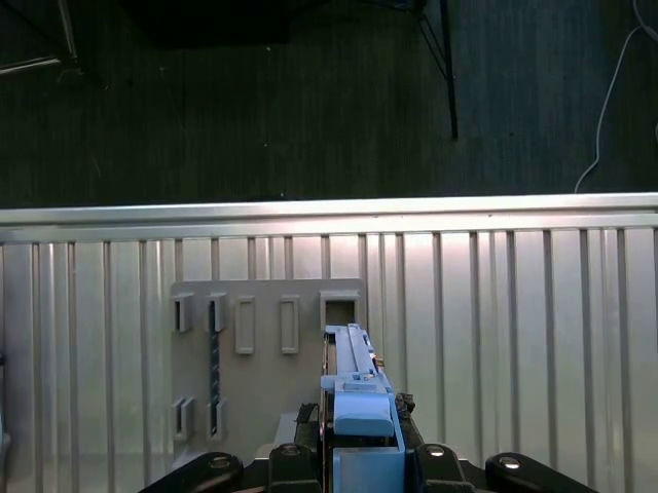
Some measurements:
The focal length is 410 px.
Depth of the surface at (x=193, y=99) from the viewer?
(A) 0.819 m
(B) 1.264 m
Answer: B
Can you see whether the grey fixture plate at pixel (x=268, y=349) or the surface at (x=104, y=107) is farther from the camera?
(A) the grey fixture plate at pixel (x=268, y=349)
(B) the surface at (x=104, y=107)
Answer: B
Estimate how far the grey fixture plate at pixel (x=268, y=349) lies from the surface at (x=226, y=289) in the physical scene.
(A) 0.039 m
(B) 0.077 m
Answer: B
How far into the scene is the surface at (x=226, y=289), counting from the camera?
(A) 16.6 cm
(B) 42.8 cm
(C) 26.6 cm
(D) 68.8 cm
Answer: B
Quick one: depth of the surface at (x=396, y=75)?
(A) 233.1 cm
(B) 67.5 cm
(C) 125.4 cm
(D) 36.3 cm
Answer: C
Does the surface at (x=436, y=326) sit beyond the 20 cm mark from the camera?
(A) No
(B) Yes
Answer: B
